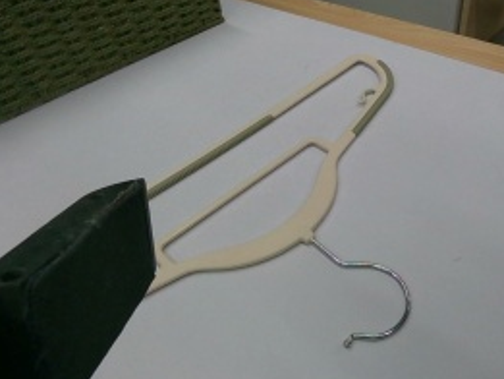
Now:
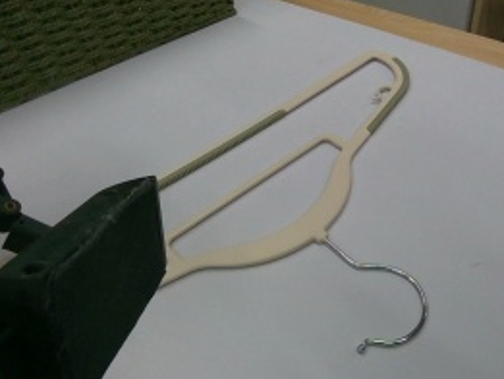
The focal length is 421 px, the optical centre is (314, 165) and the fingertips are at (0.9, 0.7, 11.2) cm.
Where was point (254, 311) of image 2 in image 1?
[244, 311]
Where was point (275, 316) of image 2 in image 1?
[264, 315]
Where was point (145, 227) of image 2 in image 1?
[133, 231]
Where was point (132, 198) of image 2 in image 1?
[118, 201]
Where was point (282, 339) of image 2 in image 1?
[271, 337]
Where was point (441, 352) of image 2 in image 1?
[428, 344]
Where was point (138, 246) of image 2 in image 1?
[124, 251]
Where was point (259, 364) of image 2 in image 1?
[249, 362]
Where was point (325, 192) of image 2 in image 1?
[312, 194]
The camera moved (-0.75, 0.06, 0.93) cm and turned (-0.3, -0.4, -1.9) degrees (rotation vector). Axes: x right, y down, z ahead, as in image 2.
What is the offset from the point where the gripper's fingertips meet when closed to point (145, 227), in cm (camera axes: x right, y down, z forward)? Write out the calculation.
Match in image 1: (133, 231)
Lens distortion: small, but there's too little parallax to triangulate reliably
Depth ~ 8.2 cm
Right of the camera = (x - centre x) * depth / focal length = (145 - 314) * 8.2 / 421 = -3.3 cm
Down from the camera = (y - centre y) * depth / focal length = (227 - 165) * 8.2 / 421 = 1.2 cm
Offset = (right, down, depth) - fingertips = (-3.3, 1.2, 8.2) - (0.9, 0.7, 11.2) = (-4.2, 0.5, -3.0) cm
Would the fingertips close on that exact spot? maybe
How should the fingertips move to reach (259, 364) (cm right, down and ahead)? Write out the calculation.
Match in image 1: (249, 362)
Lens distortion: small
Without the rotation = (249, 362) rotated by (0.3, 0.4, 1.9) degrees = (246, 357)
Disparity in x = 246 - 259 = -13 px
Pixels from centre = 246 - 314 = -68 px
Depth = (focal length * move right - pixels from centre * move ahead) / disparity = (421 * (-0.75) - (-68) * 0.93) / (-13) = (-315.75 - (-63.24)) / (-13) = -252.51 / (-13) = 19.4 cm
Right of the camera = (x - centre x) * depth / focal length = (259 - 314) * 19.4 / 421 = -2.5 cm
Down from the camera = (y - centre y) * depth / focal length = (364 - 165) * 19.4 / 421 = 9.2 cm
Offset = (right, down, depth) - fingertips = (-2.5, 9.2, 19.4) - (0.9, 0.7, 11.2) = (-3.4, 8.5, 8.2) cm
Would the fingertips close on that exact spot? no
